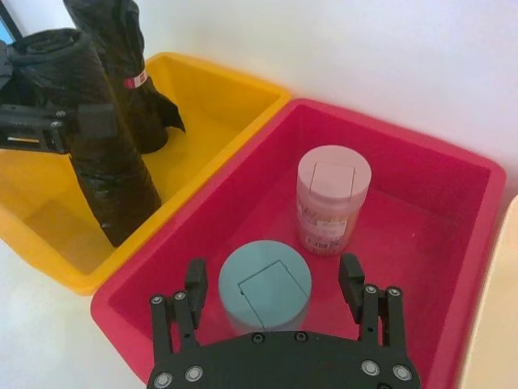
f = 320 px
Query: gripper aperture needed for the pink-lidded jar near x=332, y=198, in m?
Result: That'd be about 0.046 meters.
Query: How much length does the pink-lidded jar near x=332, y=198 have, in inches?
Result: Approximately 3.4 inches.
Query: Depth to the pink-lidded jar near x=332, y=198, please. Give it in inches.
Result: Somewhere near 8.1 inches.
